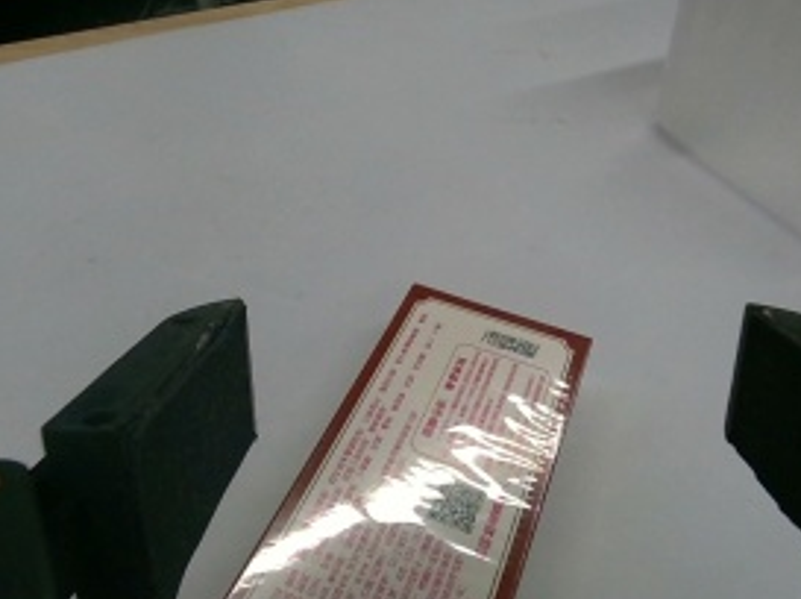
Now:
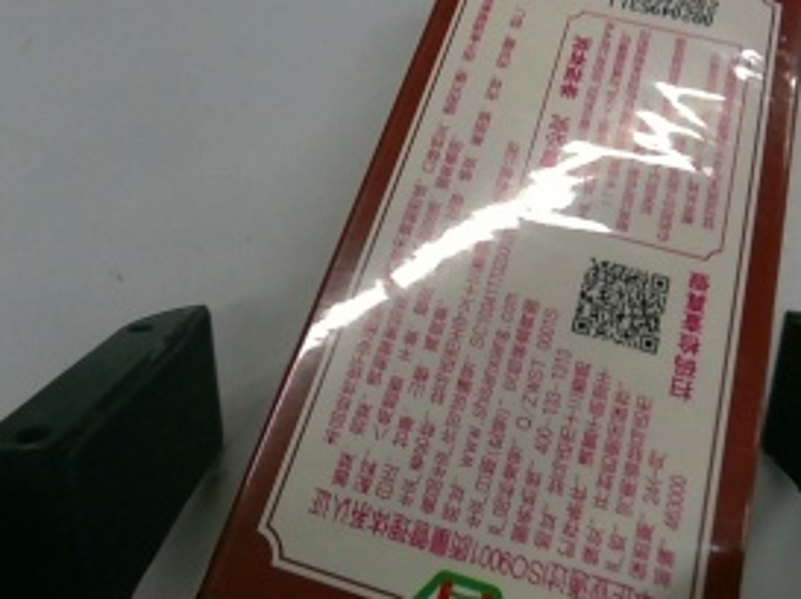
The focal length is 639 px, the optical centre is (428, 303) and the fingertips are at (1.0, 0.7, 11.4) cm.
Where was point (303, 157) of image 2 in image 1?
[299, 402]
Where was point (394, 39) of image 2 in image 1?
[365, 339]
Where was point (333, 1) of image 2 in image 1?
[333, 312]
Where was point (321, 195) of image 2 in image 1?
[306, 426]
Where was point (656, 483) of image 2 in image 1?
out of view
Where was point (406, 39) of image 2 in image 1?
[368, 345]
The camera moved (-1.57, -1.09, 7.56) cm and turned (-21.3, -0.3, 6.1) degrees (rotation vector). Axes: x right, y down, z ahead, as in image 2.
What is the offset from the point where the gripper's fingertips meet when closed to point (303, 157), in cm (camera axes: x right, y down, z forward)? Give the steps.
Same point in image 1: (299, 402)
Lens distortion: small, but there's too little parallax to triangulate reliably
Depth by eye ≈ 12.4 cm
Right of the camera = (x - centre x) × depth / focal length = (303 - 428) × 12.4 / 639 = -2.4 cm
Down from the camera = (y - centre y) × depth / focal length = (157 - 303) × 12.4 / 639 = -2.8 cm
From the fingertips = (right, down, depth) - fingertips = (-2.4, -2.8, 12.4) - (1.0, 0.7, 11.4) = (-3.4, -3.5, 1.0) cm
If I closed now, would that point be between the fingertips? no
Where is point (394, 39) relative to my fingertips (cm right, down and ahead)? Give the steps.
Same point in image 1: (365, 339)
Lens distortion: small
Without the rotation = (365, 339) rotated by (21.3, 0.3, -6.1) degrees = (357, 102)
Disparity in y = 102 - 39 = 63 px
Pixels from centre = 102 - 303 = -201 px
Depth = (focal length × move down - pixels from centre × move ahead) / disparity = (639 × (-1.09) - (-201) × 7.56) / 63 = (-696.51 - (-1519.56)) / 63 = 823.05 / 63 = 13.1 cm
Right of the camera = (x - centre x) × depth / focal length = (394 - 428) × 13.1 / 639 = -0.7 cm
Down from the camera = (y - centre y) × depth / focal length = (39 - 303) × 13.1 / 639 = -5.4 cm
From the fingertips = (right, down, depth) - fingertips = (-0.7, -5.4, 13.1) - (1.0, 0.7, 11.4) = (-1.7, -6.1, 1.7) cm
If I closed now, would that point be between the fingertips? no
